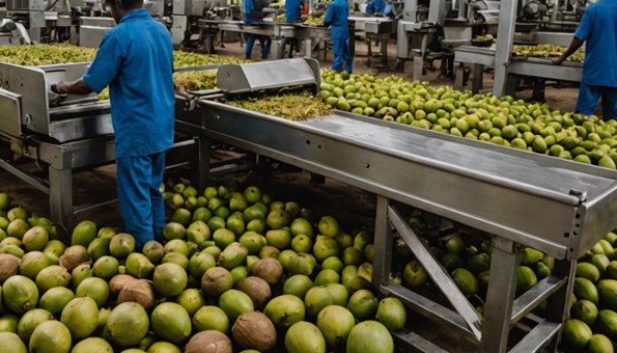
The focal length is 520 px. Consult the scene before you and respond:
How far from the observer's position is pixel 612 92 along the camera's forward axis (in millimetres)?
6549

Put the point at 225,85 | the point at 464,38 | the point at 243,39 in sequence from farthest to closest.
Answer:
1. the point at 243,39
2. the point at 464,38
3. the point at 225,85

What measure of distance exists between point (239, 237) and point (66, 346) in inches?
58.3

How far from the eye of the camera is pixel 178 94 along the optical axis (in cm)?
391

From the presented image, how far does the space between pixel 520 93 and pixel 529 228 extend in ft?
37.2

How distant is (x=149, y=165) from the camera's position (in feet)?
11.4

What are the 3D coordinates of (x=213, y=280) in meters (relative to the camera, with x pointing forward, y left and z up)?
(2.72, 0.51, -0.54)

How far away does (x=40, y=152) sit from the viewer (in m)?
3.58

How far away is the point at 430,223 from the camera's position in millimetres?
3593

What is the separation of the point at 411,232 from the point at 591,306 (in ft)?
3.83

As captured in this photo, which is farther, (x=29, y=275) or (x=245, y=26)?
(x=245, y=26)

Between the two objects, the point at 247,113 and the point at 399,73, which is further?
the point at 399,73

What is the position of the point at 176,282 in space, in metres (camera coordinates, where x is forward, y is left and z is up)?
(2.62, 0.68, -0.54)

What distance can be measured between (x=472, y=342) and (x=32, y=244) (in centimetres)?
266

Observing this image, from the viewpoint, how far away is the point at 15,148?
3824 mm

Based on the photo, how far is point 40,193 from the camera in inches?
194

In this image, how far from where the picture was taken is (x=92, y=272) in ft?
9.23

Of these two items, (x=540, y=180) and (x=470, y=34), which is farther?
(x=470, y=34)

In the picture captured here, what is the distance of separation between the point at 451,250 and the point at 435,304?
2.02ft

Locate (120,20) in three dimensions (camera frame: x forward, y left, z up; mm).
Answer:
(3403, 1309, 1087)

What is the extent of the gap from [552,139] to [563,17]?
16.5 metres

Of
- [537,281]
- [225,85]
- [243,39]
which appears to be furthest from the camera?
[243,39]

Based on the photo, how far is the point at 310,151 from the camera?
3.10 m
